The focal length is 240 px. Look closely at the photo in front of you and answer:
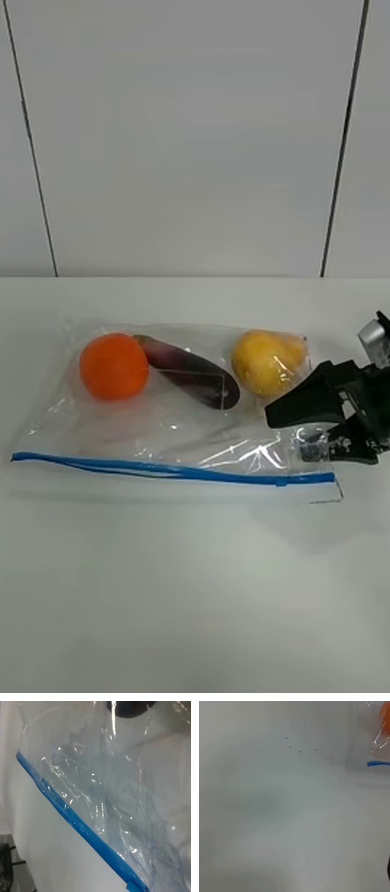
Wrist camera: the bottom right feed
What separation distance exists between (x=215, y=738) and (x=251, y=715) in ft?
0.319

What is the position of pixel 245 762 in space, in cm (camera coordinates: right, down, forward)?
(-9.5, -6.7, 46.6)

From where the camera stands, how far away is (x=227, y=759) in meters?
0.470

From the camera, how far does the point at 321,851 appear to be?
374 millimetres

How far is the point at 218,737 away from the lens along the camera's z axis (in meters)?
0.501

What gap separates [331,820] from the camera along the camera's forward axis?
0.401m

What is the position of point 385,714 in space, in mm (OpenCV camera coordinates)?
(189, -171, 518)

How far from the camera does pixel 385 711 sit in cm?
51.8

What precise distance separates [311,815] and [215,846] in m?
0.162

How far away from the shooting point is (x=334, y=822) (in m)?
0.399

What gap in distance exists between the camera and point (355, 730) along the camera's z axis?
50.9cm

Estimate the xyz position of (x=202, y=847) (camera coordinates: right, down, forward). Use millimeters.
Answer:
(-144, 81, 375)

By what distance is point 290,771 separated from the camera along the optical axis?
0.453 m

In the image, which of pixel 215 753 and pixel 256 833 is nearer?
pixel 256 833

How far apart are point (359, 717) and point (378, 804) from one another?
0.700 feet

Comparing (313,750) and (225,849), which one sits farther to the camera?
(313,750)

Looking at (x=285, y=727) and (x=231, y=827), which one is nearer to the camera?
(x=231, y=827)

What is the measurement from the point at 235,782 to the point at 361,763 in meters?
0.239

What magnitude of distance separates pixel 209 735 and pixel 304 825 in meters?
0.284

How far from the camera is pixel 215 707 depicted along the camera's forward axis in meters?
0.549

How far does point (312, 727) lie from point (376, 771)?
0.161 meters
